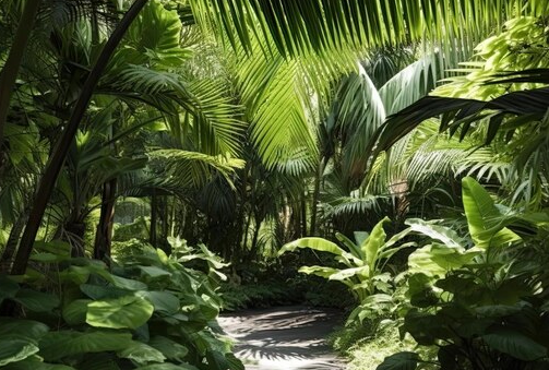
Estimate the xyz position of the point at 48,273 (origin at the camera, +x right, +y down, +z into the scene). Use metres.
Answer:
(-1.14, 0.45, 3.23)

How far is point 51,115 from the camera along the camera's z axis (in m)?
4.12

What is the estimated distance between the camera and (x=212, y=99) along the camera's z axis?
522 centimetres

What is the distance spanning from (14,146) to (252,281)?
954 centimetres

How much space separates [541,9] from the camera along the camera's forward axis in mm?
2680

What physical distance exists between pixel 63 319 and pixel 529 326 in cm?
222

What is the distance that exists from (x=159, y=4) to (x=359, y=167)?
2811 millimetres

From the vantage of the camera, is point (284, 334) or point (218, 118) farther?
point (284, 334)

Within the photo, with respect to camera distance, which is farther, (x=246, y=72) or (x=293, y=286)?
(x=293, y=286)

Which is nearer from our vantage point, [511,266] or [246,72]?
[511,266]

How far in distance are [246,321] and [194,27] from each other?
16.2 feet

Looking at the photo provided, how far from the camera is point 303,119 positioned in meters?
5.14

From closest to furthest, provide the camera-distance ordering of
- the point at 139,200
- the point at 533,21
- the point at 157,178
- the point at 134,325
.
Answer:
the point at 134,325 → the point at 533,21 → the point at 157,178 → the point at 139,200

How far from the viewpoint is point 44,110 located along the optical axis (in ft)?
13.7

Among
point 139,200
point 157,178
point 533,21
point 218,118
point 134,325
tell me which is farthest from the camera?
point 139,200

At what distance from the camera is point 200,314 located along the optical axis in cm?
332

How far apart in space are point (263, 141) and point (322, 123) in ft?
20.7

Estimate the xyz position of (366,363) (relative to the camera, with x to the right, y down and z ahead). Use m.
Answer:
(0.79, 1.54, 5.42)

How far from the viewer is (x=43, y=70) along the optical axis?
435 cm

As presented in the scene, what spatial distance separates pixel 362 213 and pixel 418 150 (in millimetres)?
5648

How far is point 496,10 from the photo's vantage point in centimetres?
231

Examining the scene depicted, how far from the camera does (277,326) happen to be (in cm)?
904

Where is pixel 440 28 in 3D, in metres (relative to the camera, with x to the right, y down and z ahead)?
(0.65, -0.61, 2.46)
